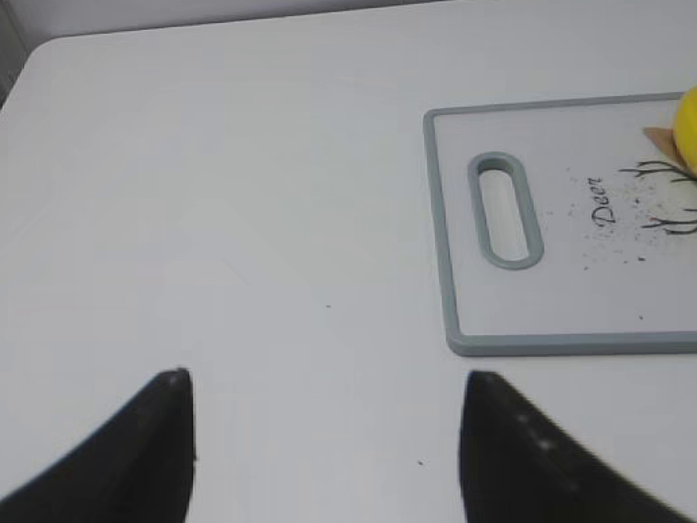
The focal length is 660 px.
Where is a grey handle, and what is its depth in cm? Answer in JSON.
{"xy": [495, 161], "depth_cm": 49.4}
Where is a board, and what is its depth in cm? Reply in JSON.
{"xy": [603, 280], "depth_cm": 41.1}
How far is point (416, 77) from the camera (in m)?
0.579
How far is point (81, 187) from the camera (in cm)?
53.9
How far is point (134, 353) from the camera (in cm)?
42.3
